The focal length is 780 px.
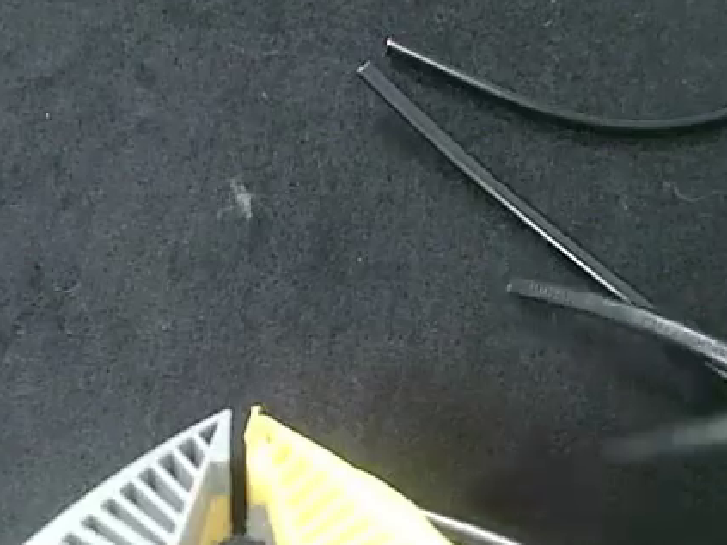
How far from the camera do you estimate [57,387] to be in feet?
0.579

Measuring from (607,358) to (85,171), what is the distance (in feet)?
0.428

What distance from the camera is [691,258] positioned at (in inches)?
7.17

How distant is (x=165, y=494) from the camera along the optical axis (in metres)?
0.107

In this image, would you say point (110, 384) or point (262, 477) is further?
point (110, 384)

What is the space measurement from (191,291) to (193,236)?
1.4cm

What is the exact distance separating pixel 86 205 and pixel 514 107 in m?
0.105

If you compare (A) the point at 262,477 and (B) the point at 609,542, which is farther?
(B) the point at 609,542

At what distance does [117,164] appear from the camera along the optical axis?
0.622 ft

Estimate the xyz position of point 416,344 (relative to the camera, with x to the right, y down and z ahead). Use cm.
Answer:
(1.2, 1.6, 17.8)

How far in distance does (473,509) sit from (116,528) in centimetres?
9.4

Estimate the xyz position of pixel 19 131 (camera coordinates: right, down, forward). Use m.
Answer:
(-0.087, -0.036, 0.192)

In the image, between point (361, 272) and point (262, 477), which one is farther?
point (361, 272)

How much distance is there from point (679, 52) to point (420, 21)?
0.199ft

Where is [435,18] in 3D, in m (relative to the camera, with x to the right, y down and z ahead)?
(0.017, -0.062, 0.197)

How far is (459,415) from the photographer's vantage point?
174 mm

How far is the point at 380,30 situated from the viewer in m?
0.197

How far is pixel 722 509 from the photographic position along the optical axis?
0.169 metres

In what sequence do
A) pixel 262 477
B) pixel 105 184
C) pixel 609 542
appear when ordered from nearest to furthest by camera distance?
pixel 262 477 → pixel 609 542 → pixel 105 184

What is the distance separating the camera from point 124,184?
0.618 ft

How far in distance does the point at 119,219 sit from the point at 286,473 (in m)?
0.097

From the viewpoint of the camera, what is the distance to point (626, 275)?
0.181m

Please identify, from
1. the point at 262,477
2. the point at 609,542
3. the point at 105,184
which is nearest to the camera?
the point at 262,477
